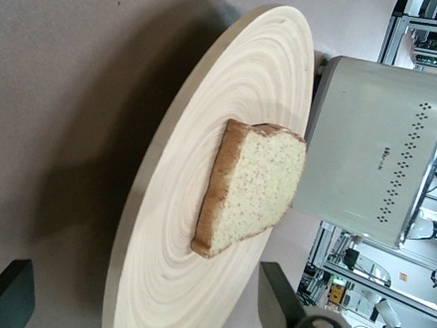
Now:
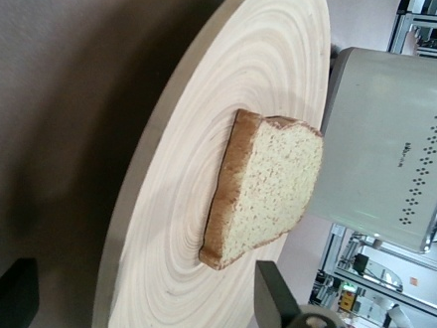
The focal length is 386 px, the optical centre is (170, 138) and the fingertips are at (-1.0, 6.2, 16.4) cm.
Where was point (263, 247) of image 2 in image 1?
[249, 240]
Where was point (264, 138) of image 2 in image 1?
[251, 145]
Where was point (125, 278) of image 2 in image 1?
[129, 263]
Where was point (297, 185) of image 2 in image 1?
[281, 185]
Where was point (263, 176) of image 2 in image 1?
[250, 177]
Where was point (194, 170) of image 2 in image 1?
[188, 172]
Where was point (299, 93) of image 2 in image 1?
[285, 104]
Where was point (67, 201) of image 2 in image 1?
[86, 189]
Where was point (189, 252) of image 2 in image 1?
[182, 242]
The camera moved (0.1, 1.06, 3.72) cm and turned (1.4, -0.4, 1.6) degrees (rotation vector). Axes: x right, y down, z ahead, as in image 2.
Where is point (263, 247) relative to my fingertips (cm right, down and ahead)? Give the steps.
Match in image 1: (249, 240)
Lens distortion: small
With the camera's turn undone = (249, 240) rotated by (-1.4, 0.4, -1.6) degrees = (255, 248)
Shift in x = 255 - 263 = -8 px, too small to triangulate
Depth ≈ 35.5 cm
Right of the camera ≈ 8.7 cm
Down from the camera ≈ 10.1 cm
Offset = (right, down, depth) - fingertips = (8.7, 10.1, 35.5) - (-1.0, 6.2, 16.4) = (9.7, 3.9, 19.1) cm
Between the fingers? no
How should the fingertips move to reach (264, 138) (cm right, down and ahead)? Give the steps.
Match in image 1: (251, 145)
Lens distortion: small
With the camera's turn undone = (251, 145) rotated by (-1.4, 0.4, -1.6) degrees = (254, 152)
Shift in y = 152 - 138 = 14 px
Pixels from centre = 152 - 138 = 14 px
Depth = (focal length × move down - pixels from centre × move ahead) / shift = (386 × 1.06 - 14 × 3.72) / 14 = (409.16 - 52.08) / 14 = 357.08 / 14 = 25.5 cm
Right of the camera = (x - centre x) × depth / focal length = (264 - 170) × 25.5 / 386 = 6.2 cm
Down from the camera = (y - centre y) × depth / focal length = (138 - 138) × 25.5 / 386 = 0.0 cm
Offset = (right, down, depth) - fingertips = (6.2, 0.0, 25.5) - (-1.0, 6.2, 16.4) = (7.2, -6.2, 9.1) cm
Between the fingers? no
